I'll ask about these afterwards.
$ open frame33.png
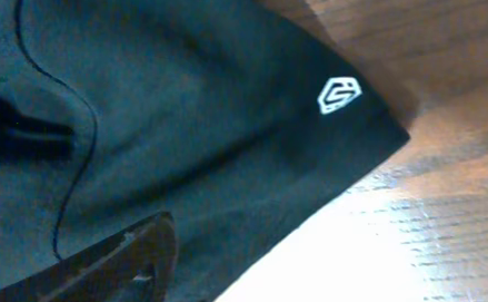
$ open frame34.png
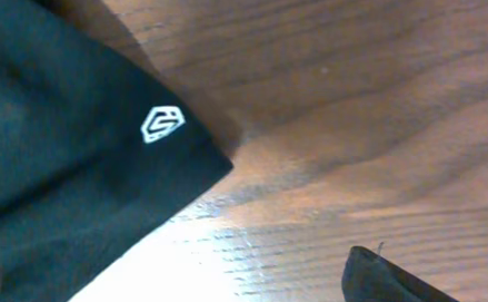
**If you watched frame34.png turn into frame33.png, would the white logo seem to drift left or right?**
Right.

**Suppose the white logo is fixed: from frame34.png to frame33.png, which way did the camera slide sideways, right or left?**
Left.

